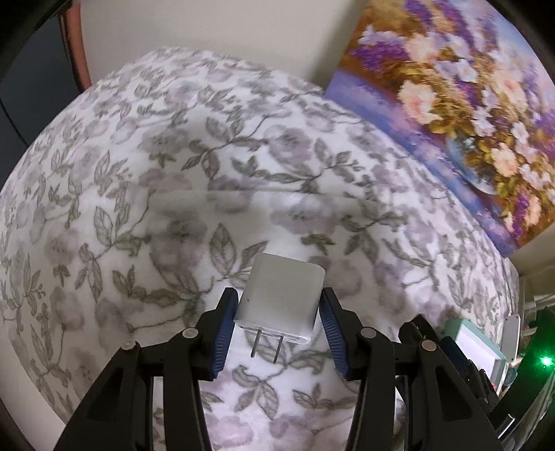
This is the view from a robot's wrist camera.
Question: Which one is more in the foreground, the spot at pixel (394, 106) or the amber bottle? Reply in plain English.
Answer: I can't tell, because I don't see any amber bottle.

Question: What's the distance to the spot at pixel (344, 149) from the camera position in cm? Reply in plain English.
Answer: Somewhere near 27.8 centimetres.

Question: Locate the white wall charger with one point.
Answer: (282, 296)

Question: Locate a floral blanket and estimate the distance from the camera (cm).
Answer: (156, 173), 21.0 centimetres

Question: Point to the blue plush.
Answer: I don't see the blue plush anywhere in the frame.

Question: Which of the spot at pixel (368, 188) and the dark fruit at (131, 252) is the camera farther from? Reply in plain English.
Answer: This image doesn't seem to have a dark fruit in it.

